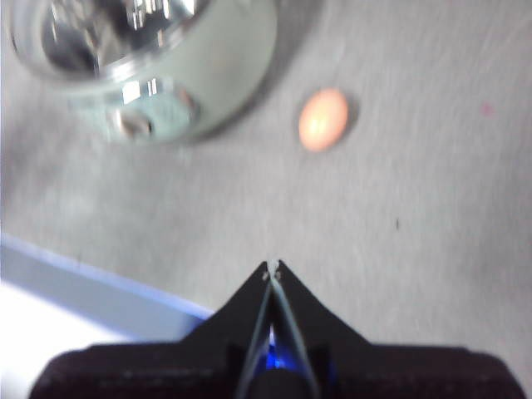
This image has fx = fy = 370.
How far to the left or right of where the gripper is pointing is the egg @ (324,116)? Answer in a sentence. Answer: The left-right offset of the egg @ (324,116) with respect to the end effector is 2.0 inches right.
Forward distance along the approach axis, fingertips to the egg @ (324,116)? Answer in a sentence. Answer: Counting only the direction the gripper points, the egg @ (324,116) is ahead of the jaw tips by 9.5 inches.
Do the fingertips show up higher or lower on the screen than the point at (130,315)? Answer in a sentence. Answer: In the frame, the fingertips appear higher than the point at (130,315).
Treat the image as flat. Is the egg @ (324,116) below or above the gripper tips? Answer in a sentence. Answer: In the image, the egg @ (324,116) is above the gripper tips.
